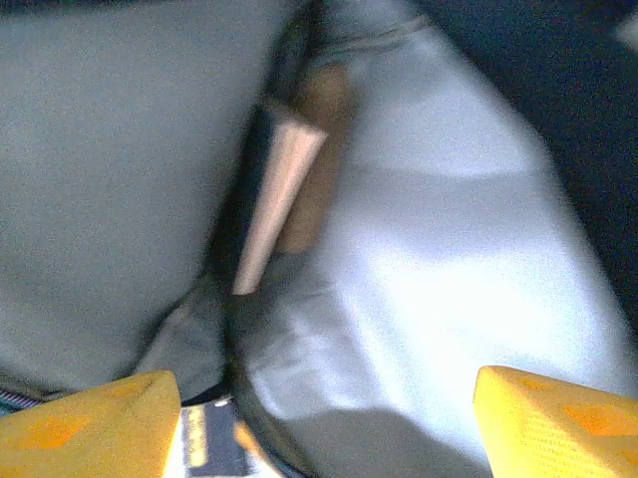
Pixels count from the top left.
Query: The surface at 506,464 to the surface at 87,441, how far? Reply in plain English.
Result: ~79 millimeters
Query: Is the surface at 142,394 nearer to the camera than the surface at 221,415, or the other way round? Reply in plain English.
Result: The surface at 142,394, I think.
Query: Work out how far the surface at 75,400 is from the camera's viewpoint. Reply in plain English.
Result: I'd estimate 75 millimeters.
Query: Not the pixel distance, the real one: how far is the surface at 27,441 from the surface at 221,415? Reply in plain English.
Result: Somewhere around 423 millimeters.
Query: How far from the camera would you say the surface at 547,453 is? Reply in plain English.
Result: Around 66 millimeters.
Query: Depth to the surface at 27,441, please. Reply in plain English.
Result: Looks like 65 millimeters.
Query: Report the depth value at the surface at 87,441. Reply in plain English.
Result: Depth: 61 millimeters.
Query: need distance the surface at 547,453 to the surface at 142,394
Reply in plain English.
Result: Straight line: 76 millimeters.
